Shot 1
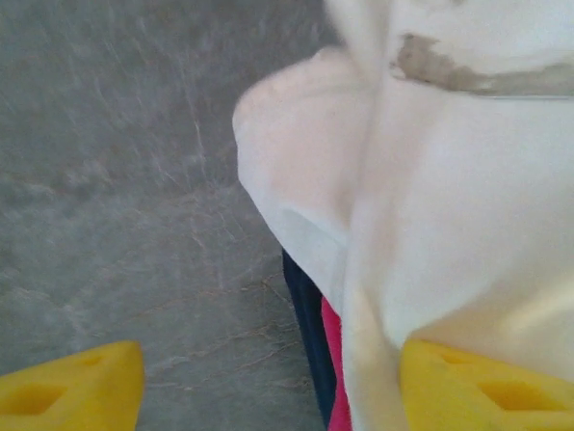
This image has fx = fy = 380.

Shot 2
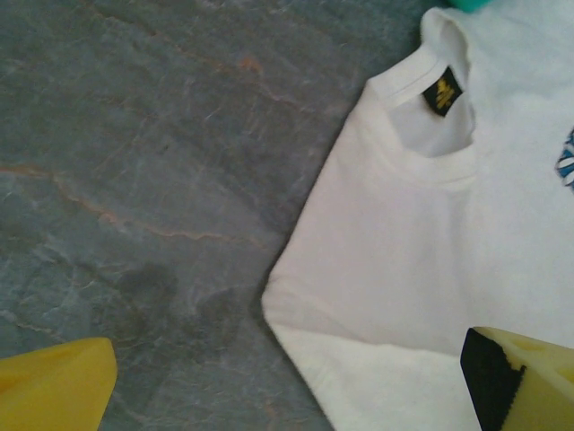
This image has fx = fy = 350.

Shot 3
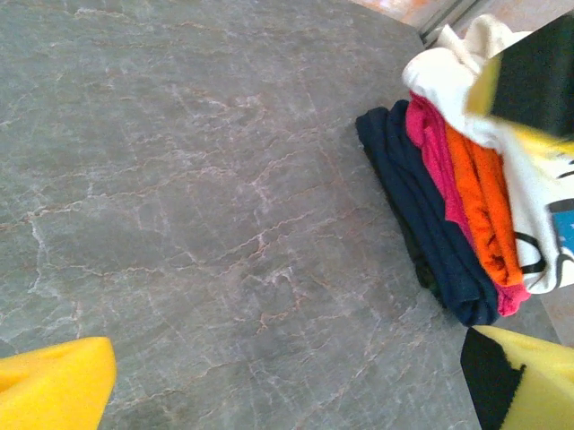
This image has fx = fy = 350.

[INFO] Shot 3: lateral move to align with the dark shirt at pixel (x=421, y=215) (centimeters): right: 12.1
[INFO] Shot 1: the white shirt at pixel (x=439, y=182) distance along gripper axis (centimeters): 1.3
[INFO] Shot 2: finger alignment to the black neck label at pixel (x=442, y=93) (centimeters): right: 14.0 and up: 3.4
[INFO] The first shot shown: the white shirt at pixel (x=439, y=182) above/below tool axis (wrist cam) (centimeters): up: 4.2
